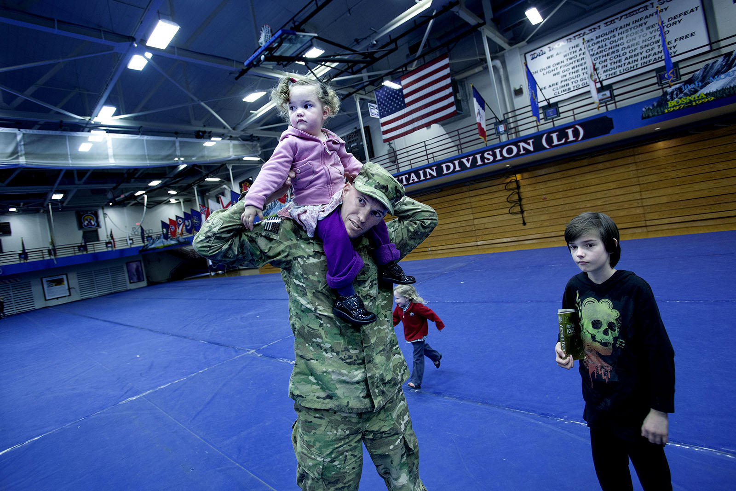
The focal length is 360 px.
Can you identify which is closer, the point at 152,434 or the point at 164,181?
the point at 152,434

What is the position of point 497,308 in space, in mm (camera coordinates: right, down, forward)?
(2268, 1104, 6270)

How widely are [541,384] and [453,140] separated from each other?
1416 centimetres

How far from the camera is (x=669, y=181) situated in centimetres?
1109

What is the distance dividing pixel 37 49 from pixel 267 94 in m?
8.17

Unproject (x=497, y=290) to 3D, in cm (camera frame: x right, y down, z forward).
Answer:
(273, 95, 757)

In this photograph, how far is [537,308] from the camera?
19.2 ft

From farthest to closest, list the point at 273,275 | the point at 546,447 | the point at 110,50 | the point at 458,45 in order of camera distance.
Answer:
the point at 273,275
the point at 458,45
the point at 110,50
the point at 546,447

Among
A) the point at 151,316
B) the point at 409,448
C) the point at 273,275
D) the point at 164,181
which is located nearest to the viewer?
the point at 409,448

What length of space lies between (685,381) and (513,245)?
11.7 m

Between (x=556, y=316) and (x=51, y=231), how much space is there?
1358 inches

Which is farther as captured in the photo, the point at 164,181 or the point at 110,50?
the point at 164,181

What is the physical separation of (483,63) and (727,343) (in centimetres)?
1387

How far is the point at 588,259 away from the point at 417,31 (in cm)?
1588

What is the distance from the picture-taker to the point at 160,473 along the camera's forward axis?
3184 mm

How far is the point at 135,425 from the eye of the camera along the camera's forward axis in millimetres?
4219

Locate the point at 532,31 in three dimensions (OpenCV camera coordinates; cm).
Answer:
(618, -803, 1345)

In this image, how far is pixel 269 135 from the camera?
1972cm

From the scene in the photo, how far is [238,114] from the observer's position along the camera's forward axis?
1811cm

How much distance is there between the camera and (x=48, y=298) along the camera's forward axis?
27.1 metres

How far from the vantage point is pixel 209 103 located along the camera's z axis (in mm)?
16625

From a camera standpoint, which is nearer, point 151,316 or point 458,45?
point 151,316

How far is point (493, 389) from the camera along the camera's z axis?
3639 millimetres
